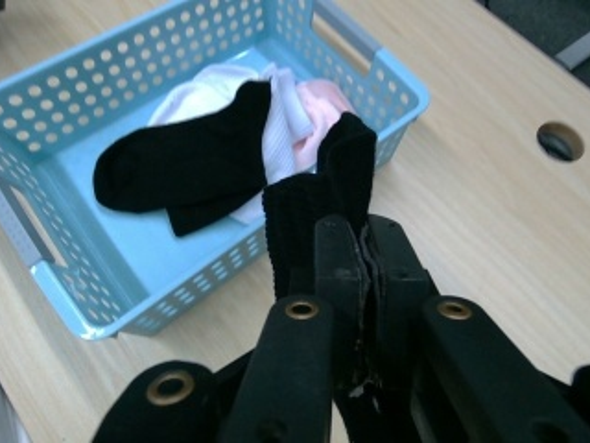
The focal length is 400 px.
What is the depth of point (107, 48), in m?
0.320
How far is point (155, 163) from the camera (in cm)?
34.9
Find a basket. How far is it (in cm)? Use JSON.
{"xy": [120, 274], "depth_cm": 32.3}
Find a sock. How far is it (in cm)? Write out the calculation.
Pixel: (187, 163)
Edges: (103, 204), (260, 136)
Span in pixels = sqrt((260 - 103)^2 + (204 - 136)^2) = 171 px
Physical span ≈ 14.5 cm
Distance from the camera = focal length * physical span / span in pixels = 400 * 14.5 / 171 = 33.9 cm
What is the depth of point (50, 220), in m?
0.296
